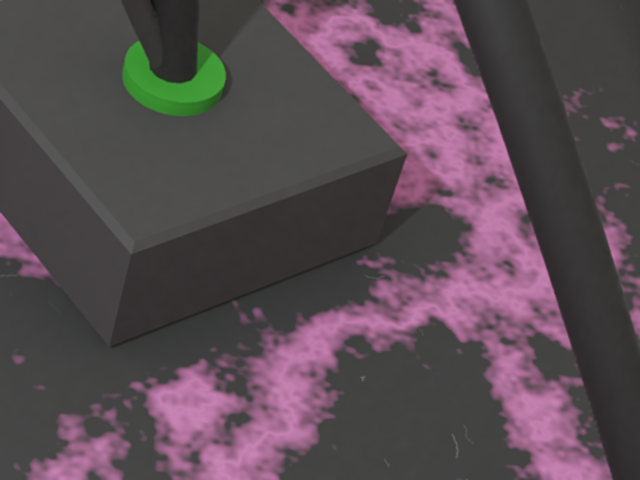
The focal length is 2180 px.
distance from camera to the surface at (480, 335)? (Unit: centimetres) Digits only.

63

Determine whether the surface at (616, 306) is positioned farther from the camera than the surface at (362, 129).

no

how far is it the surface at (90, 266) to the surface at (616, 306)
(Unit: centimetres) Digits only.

18

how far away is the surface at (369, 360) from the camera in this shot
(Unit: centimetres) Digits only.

61

